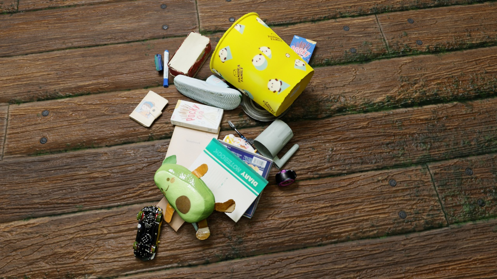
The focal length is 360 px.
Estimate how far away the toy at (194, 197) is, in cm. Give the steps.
Opposite edges: (171, 155), (232, 212)
Physical span ≈ 23.3 cm
Span in the image = √((232 − 171)² + (212 − 155)²) = 83 px
Distance from the camera = focal length × physical span ÷ span in the image = 360 × 23.3 ÷ 83 = 101.1 cm
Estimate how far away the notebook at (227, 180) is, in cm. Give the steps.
Opposite edges: (197, 157), (252, 202)
Physical span ≈ 20.7 cm
Span in the image = √((252 − 197)² + (202 − 157)²) = 71 px
Distance from the camera = focal length × physical span ÷ span in the image = 360 × 20.7 ÷ 71 = 105.0 cm
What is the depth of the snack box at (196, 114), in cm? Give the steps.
Opposite edges: (173, 111), (220, 121)
Physical span ≈ 15.9 cm
Span in the image = √((220 − 173)² + (121 − 111)²) = 48 px
Distance from the camera = focal length × physical span ÷ span in the image = 360 × 15.9 ÷ 48 = 119.2 cm
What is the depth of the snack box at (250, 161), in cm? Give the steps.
Opposite edges: (223, 141), (249, 218)
Physical span ≈ 24.2 cm
Span in the image = √((249 − 223)² + (218 − 141)²) = 81 px
Distance from the camera = focal length × physical span ÷ span in the image = 360 × 24.2 ÷ 81 = 107.6 cm
